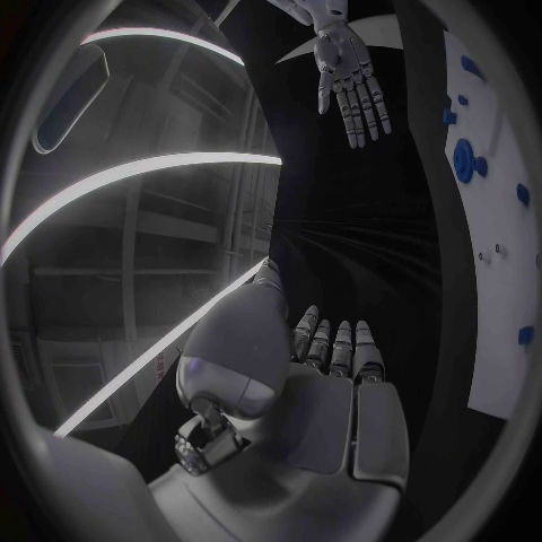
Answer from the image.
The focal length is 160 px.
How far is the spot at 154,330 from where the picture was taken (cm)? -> It's 172.8 cm away.
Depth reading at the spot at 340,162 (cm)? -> Somewhere near 104.5 cm.
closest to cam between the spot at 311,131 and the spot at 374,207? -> the spot at 374,207
